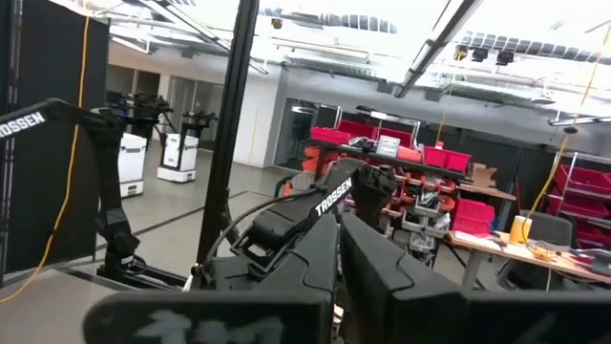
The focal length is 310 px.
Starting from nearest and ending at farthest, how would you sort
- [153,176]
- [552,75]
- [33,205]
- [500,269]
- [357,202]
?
[357,202] → [33,205] → [500,269] → [552,75] → [153,176]

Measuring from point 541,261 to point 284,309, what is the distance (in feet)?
8.22

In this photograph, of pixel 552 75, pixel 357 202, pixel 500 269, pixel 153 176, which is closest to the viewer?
pixel 357 202

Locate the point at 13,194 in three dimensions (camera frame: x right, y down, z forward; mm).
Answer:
(-1769, 124, 1846)

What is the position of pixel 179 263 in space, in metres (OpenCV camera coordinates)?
(-1.063, 0.749, 2.575)

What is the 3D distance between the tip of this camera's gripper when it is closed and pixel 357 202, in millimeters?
494

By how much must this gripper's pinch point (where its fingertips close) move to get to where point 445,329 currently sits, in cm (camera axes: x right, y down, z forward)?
(0.8, 0.2, -6.9)

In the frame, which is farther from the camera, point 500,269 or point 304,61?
point 304,61

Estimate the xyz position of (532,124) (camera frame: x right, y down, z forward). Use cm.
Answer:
(334.0, -72.7, 453.0)

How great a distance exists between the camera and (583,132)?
433.5cm

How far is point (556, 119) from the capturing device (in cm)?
443.4

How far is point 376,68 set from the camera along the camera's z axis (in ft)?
15.54

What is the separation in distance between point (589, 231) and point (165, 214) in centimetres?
493.4

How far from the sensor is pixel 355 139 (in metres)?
2.28

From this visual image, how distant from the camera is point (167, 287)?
738 millimetres

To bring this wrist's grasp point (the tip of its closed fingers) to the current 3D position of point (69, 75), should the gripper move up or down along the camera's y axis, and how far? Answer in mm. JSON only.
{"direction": "up", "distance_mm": 662}

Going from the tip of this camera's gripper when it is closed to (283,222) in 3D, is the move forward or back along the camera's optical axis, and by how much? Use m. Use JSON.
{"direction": "forward", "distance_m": 0.307}

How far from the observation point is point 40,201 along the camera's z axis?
1.98m

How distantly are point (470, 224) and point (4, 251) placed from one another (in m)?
3.06

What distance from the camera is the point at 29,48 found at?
1792 millimetres

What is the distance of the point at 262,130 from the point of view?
5376 mm

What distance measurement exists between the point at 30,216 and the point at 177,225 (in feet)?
4.78

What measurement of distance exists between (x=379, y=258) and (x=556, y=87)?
17.820 ft

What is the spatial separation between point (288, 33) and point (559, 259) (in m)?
4.22

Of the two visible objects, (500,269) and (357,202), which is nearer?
(357,202)

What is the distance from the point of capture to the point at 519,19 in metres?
3.36

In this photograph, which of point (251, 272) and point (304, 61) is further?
point (304, 61)
